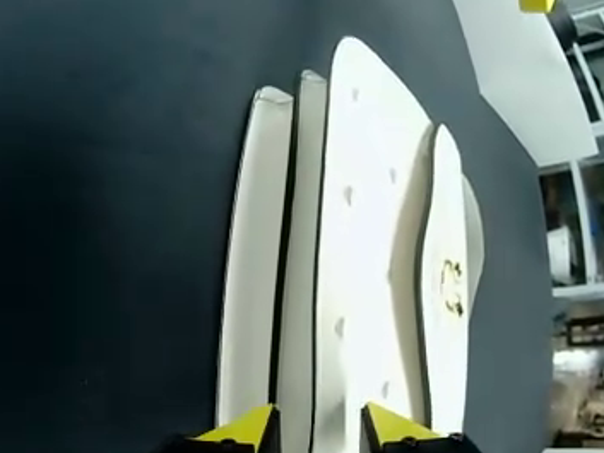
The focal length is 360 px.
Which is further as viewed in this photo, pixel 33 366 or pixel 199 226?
pixel 199 226

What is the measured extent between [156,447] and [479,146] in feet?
1.429

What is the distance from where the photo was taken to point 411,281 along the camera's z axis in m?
0.153

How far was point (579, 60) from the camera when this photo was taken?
7.446ft

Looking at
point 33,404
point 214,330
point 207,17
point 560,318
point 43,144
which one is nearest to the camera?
point 33,404

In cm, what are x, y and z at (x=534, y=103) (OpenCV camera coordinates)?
(35.0, -20.2, 45.2)

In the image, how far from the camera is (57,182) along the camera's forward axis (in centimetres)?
11.4

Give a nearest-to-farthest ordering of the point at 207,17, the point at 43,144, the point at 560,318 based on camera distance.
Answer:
1. the point at 43,144
2. the point at 207,17
3. the point at 560,318

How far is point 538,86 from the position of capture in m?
0.416

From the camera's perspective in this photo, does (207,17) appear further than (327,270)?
Yes

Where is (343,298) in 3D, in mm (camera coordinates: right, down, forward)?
(14, 24, 118)

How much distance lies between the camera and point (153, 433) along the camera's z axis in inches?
4.57

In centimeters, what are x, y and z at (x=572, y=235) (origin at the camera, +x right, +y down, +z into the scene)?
(204.2, -0.1, 220.1)

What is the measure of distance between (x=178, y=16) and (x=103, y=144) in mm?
86

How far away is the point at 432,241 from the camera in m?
0.155

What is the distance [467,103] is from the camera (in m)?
0.403

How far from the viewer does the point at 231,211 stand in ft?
0.534

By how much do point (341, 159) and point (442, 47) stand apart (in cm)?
37.2

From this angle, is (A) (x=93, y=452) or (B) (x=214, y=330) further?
(B) (x=214, y=330)

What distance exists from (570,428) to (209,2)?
417.5 cm

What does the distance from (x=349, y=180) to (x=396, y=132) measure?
1.90 inches

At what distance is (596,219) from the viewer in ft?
6.616

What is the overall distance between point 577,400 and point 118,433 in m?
4.067
